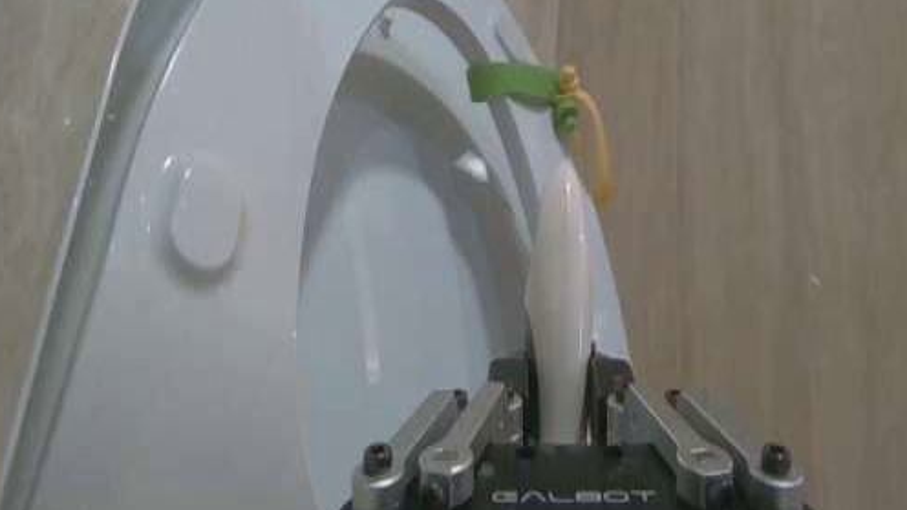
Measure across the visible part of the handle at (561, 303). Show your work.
Real span ~ 2.1 cm
Endpoints: (527, 303), (593, 303)
Apparent span = 593 - 527 = 66 px
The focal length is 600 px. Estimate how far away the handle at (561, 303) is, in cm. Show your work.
Distance = focal length * real span / apparent span = 600 * 2.1 / 66 = 19.1 cm
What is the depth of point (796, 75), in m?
0.790
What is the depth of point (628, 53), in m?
1.007
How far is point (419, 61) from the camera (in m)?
0.484
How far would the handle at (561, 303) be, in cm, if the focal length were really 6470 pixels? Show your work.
Distance = focal length * real span / apparent span = 6470 * 2.1 / 66 = 205.9 cm
